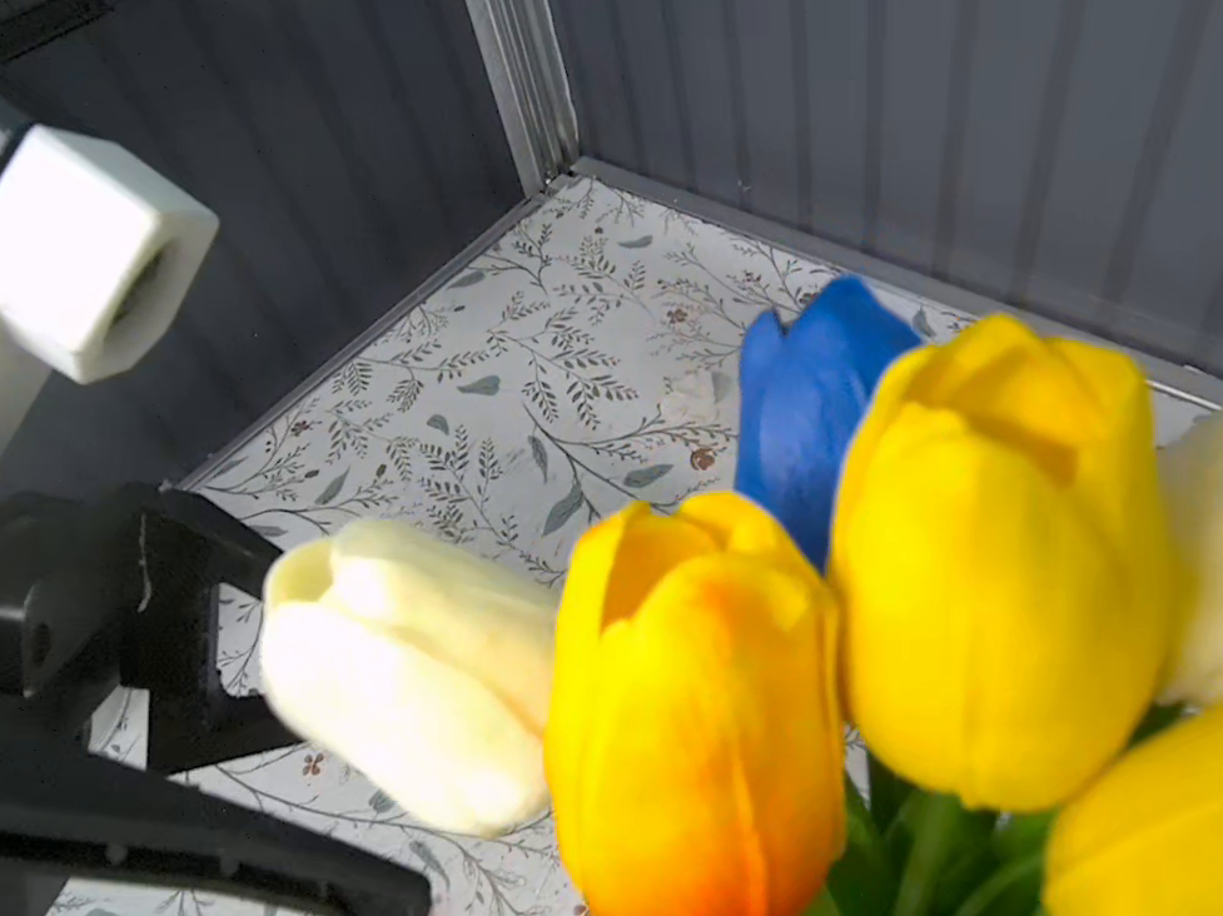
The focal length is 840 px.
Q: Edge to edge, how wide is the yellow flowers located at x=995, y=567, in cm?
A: Close to 3.0 cm.
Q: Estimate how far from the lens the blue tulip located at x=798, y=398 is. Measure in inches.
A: Its depth is about 4.1 in.
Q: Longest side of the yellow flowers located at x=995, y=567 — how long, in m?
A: Estimated 0.043 m.
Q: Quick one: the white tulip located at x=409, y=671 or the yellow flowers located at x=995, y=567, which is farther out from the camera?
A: The white tulip, by depth.
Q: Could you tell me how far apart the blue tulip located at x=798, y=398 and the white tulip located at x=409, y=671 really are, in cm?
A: About 5.6 cm, straight-line.
